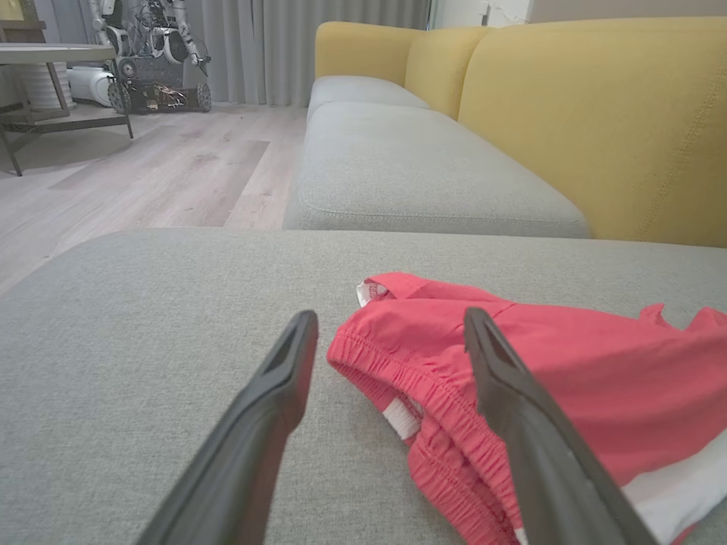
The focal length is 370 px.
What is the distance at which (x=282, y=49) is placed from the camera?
3.278 metres

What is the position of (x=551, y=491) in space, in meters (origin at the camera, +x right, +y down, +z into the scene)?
(0.030, 0.035, 0.055)

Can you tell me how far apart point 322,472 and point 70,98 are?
351.6 centimetres

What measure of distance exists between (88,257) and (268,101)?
3498mm

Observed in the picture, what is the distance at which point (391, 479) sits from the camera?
18.8 cm

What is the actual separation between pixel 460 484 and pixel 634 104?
74.0cm

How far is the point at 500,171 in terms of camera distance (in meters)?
0.765

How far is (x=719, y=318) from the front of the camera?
26.2cm

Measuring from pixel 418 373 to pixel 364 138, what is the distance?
0.808 meters

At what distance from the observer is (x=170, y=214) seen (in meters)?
1.341

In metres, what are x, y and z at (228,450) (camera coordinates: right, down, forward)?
(-0.023, 0.030, 0.063)

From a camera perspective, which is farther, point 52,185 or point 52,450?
point 52,185

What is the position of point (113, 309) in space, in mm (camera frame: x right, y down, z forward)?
(-197, 30, 301)

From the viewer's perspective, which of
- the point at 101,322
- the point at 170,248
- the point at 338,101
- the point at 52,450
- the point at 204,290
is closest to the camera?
the point at 52,450

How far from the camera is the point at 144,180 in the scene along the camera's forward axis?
160.6 cm

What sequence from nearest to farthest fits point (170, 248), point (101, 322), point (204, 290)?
point (101, 322), point (204, 290), point (170, 248)

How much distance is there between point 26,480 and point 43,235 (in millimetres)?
1277

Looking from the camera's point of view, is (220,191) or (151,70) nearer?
(220,191)

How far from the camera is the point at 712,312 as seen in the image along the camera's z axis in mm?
268

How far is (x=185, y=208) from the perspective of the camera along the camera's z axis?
4.541 feet

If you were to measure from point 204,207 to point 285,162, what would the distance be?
686 millimetres

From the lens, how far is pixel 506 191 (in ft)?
2.213

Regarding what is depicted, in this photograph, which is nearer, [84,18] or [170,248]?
[170,248]
